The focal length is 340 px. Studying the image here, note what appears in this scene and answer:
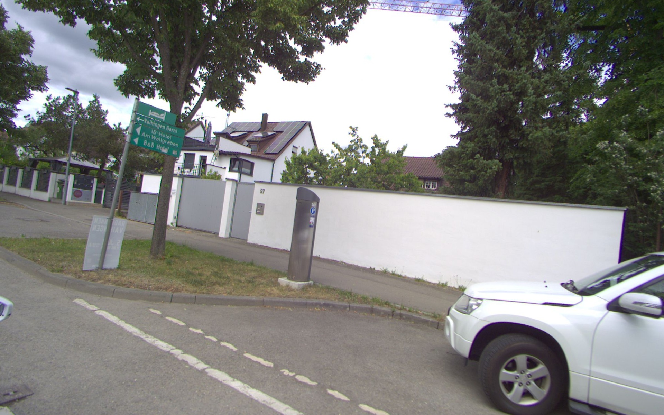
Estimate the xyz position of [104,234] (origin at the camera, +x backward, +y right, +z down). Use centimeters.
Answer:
(-563, -378, 28)

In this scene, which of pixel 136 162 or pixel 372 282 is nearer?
pixel 372 282

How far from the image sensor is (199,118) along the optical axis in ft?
22.1

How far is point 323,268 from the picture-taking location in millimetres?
9126

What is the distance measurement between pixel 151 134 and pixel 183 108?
141 centimetres

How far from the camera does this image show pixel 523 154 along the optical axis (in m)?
8.86

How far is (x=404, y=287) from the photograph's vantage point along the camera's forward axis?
26.4ft

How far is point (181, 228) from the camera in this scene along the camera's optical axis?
591 inches

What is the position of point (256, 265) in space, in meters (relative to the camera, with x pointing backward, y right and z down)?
(-7.96, -1.79, 1.10)

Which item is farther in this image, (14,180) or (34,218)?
(14,180)

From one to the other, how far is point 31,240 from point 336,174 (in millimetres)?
16450

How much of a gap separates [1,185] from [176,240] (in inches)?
907

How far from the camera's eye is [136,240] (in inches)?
377

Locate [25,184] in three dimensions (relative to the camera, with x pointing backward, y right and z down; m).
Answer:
(-22.40, -20.24, -2.03)

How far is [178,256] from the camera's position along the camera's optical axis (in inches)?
300

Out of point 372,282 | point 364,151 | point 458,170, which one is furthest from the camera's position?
point 364,151

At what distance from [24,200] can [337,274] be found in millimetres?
20961

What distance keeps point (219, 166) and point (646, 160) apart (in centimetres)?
2798

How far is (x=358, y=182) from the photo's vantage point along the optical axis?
2079 cm

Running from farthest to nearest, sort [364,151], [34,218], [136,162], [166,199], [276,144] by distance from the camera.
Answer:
[276,144]
[364,151]
[136,162]
[34,218]
[166,199]

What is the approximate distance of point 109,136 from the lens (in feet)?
66.9

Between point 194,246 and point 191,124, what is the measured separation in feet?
14.0

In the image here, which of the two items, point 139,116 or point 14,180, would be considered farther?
point 14,180
